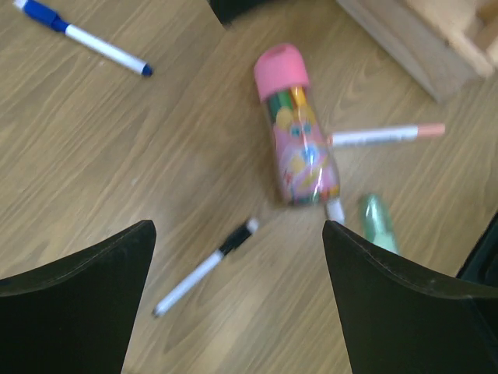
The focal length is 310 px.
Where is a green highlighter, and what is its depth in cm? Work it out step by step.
Location: (377, 222)
Edges: (362, 230), (391, 222)
Size in the image = √((391 - 362)² + (230 - 222)²) = 30 px
Physical size ≈ 2.7 cm
Depth = focal length · physical size / size in the image = 310 · 2.7 / 30 = 27.9 cm
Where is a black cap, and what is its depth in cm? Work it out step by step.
Location: (234, 239)
Edges: (221, 252), (256, 220)
Size in the image = √((256 - 221)² + (252 - 220)²) = 47 px
Physical size ≈ 4.0 cm
Depth = focal length · physical size / size in the image = 310 · 4.0 / 47 = 26.4 cm
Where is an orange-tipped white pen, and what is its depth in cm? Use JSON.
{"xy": [387, 135], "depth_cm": 28.4}
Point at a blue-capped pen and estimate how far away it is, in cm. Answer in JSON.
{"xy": [84, 37], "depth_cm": 24.6}
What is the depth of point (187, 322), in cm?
25.4
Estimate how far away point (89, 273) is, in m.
0.09
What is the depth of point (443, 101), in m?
0.30
